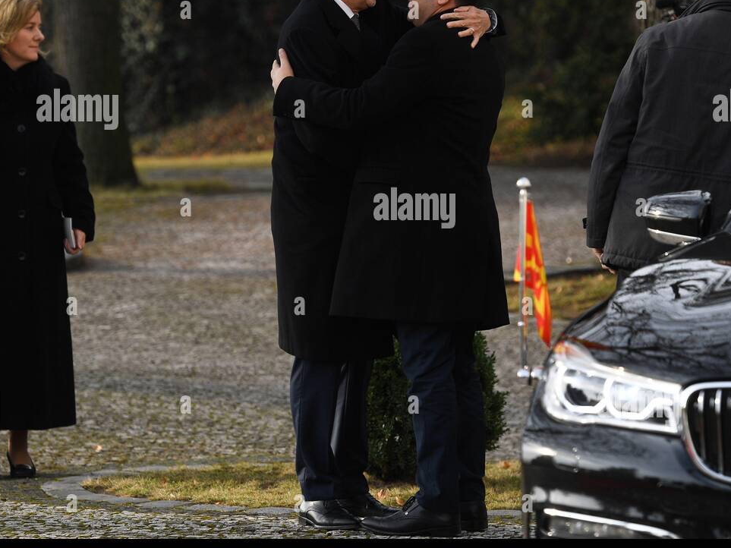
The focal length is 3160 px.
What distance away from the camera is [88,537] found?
36.0 feet

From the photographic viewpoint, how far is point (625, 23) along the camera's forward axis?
142 ft

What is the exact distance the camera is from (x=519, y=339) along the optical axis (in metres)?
22.6

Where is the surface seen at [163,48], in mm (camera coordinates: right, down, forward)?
(-3788, -4237, 59247)

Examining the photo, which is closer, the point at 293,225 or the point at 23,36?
the point at 293,225

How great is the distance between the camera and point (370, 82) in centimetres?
1057

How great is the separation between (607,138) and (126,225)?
21.3 m

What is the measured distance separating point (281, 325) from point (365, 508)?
755 mm

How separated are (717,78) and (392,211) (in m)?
1.76

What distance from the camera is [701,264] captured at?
913 cm

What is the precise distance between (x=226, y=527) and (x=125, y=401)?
7175mm

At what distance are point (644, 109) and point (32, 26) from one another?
3572 mm

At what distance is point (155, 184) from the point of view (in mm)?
39630

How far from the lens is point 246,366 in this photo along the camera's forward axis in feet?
68.6

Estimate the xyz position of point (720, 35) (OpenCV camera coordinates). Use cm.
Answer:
(134, -90, 1190)

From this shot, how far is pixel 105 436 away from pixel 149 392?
219 cm

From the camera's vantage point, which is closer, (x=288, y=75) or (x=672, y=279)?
(x=672, y=279)

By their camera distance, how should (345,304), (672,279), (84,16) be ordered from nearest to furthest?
(672,279)
(345,304)
(84,16)

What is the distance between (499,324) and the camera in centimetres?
1107

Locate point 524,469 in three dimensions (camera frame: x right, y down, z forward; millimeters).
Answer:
(421, 517, 8344)

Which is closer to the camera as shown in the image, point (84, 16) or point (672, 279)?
point (672, 279)

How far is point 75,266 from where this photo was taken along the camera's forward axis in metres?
28.8

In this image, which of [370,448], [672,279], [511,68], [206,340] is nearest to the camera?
[672,279]
